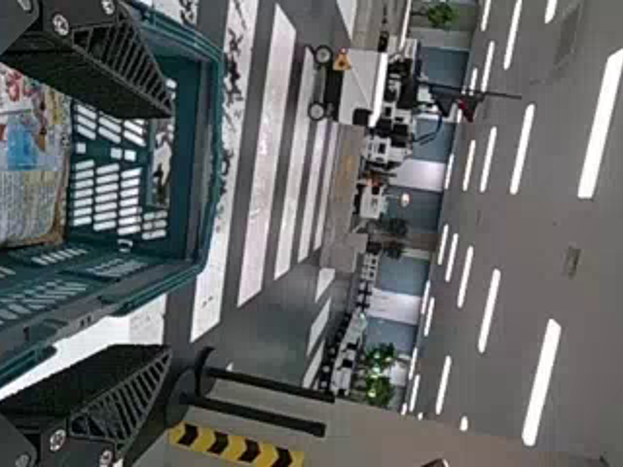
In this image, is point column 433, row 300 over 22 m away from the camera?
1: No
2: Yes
1: No
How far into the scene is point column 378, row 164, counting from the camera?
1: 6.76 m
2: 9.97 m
2: 9.97 m
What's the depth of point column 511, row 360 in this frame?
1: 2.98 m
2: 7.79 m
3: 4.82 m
3: 4.82 m
